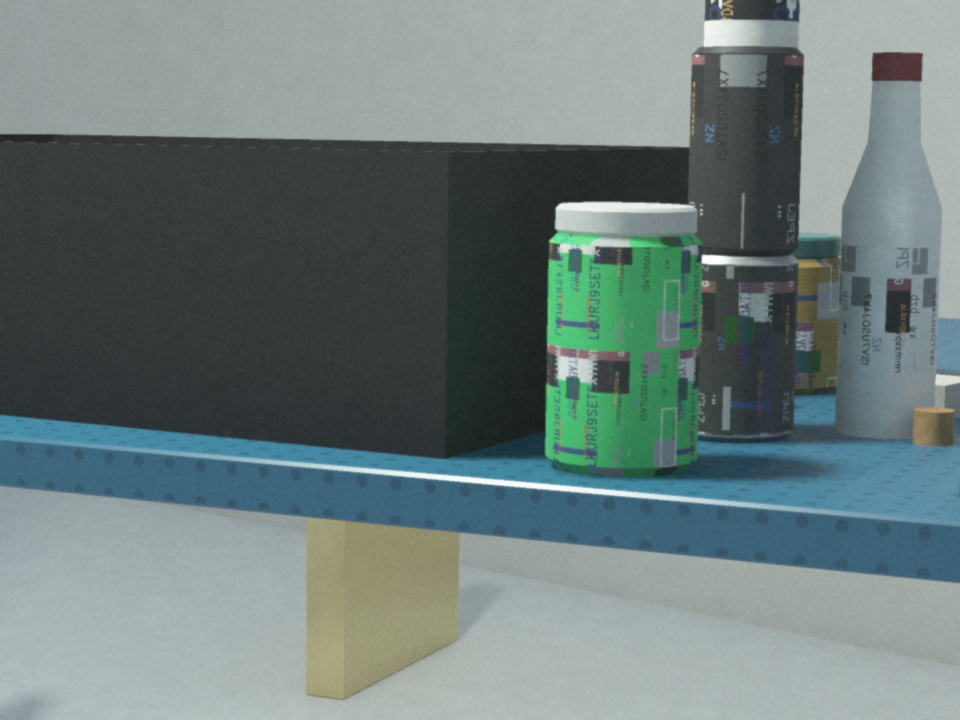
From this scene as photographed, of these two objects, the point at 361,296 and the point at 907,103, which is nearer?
the point at 361,296

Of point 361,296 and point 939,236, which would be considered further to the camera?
point 939,236

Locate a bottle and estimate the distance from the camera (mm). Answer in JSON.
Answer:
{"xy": [889, 265], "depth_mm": 1262}

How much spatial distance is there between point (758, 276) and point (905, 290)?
97mm

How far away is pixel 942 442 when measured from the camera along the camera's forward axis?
124.6 cm

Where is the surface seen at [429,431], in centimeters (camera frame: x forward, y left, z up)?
(117.7, 2.8, -4.0)

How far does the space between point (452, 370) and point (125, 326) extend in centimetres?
22.0

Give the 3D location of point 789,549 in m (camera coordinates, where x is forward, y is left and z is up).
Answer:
(1.046, -0.153, -0.094)

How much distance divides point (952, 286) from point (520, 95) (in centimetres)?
108.0

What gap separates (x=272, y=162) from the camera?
47.60 inches

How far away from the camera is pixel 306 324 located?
1.209m

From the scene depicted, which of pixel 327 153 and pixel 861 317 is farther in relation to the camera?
pixel 861 317

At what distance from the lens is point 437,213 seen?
1162 millimetres

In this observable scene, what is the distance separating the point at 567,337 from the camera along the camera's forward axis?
1123mm

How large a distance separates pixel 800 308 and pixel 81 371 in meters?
0.494

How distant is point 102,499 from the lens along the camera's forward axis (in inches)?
210.85

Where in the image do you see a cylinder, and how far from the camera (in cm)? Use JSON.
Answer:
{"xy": [933, 426], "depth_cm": 124.5}

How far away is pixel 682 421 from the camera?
3.698 ft

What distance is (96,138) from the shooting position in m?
1.755
